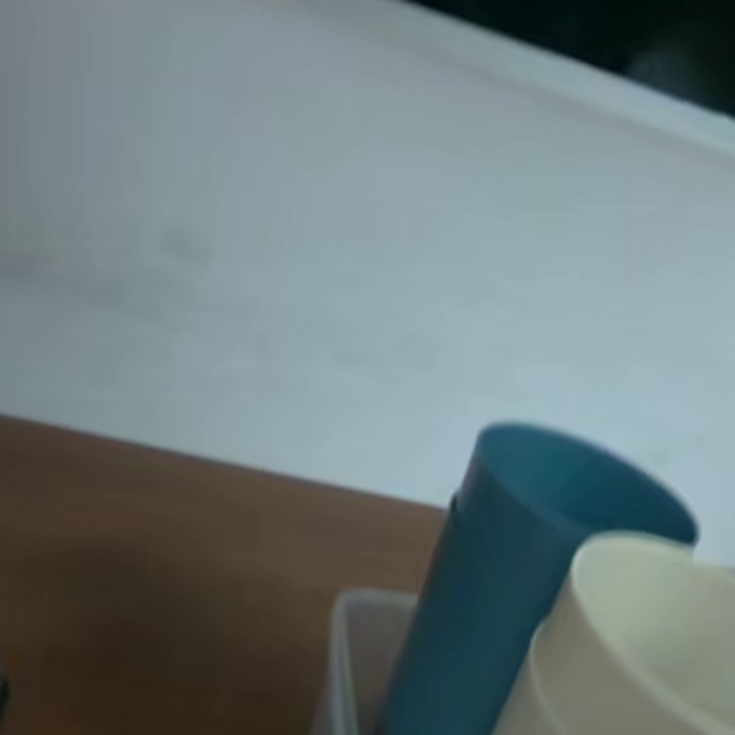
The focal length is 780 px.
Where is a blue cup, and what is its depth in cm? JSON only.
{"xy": [486, 594], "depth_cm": 28.0}
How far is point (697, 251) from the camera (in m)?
0.660
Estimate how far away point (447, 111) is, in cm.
59.0
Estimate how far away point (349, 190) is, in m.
0.599
